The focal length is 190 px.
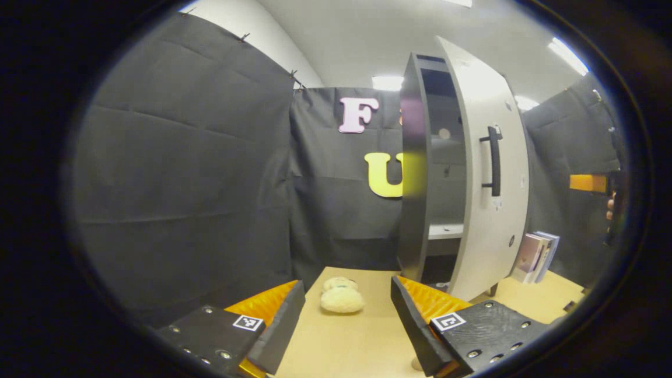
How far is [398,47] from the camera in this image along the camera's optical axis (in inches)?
57.37

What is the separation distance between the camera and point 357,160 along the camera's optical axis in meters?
1.032

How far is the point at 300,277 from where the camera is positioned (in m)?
0.971

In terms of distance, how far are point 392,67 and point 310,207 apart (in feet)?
7.731

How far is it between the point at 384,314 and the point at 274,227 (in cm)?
65.3

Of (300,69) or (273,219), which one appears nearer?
(273,219)

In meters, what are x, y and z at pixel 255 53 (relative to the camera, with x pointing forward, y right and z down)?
(0.648, -0.436, -0.780)

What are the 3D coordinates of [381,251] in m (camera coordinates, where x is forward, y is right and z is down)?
(0.909, 0.233, 0.372)

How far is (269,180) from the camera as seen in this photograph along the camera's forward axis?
2.808 feet

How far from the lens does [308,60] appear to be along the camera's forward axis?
1858mm

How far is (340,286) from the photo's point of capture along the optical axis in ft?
1.654

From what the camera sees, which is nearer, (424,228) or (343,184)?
(424,228)

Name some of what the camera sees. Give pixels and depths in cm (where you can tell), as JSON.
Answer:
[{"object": "plush toy", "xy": [340, 295], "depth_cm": 45.7}, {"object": "wooden table", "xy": [349, 350]}, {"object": "dark cabinet", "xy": [414, 164], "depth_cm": 50.5}, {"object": "cabinet door", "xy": [489, 170]}]

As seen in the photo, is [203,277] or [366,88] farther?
[366,88]

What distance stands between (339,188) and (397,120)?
2.040ft

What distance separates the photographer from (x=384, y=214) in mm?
926

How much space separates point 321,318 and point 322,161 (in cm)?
83.1

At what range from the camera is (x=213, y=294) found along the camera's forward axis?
471 mm
